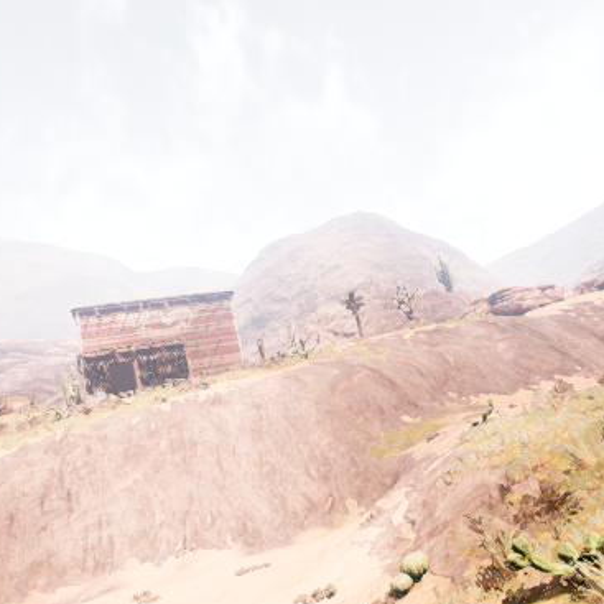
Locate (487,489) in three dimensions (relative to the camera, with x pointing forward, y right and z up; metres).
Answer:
(6.65, 2.48, -2.50)

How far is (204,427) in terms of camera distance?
18.4m

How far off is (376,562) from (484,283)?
7051cm

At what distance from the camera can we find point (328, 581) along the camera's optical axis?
8.15m

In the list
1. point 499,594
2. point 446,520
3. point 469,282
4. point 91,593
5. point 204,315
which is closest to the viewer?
point 499,594

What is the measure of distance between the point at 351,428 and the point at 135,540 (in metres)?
7.62

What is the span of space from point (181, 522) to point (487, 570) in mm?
12434

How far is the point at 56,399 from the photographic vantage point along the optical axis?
6143cm

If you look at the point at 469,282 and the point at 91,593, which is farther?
the point at 469,282

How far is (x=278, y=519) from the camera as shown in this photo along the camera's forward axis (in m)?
15.1

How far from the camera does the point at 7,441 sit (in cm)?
1991

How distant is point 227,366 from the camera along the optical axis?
36.7 metres

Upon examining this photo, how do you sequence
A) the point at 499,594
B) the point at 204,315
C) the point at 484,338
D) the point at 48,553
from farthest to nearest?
1. the point at 204,315
2. the point at 484,338
3. the point at 48,553
4. the point at 499,594

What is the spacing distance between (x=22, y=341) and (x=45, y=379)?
13707 millimetres

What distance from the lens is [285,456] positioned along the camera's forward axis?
1721 cm

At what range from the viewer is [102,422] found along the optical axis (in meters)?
19.4

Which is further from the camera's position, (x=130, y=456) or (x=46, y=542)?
(x=130, y=456)

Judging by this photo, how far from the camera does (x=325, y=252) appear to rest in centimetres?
7547

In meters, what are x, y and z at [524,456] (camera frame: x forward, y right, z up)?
(6.72, 3.00, -2.09)

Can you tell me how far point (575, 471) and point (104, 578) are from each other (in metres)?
13.0

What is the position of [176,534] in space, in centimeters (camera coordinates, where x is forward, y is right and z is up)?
(1518, -358, -678)

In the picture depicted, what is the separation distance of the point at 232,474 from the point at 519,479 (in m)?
12.0

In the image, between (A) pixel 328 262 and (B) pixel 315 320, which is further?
(A) pixel 328 262
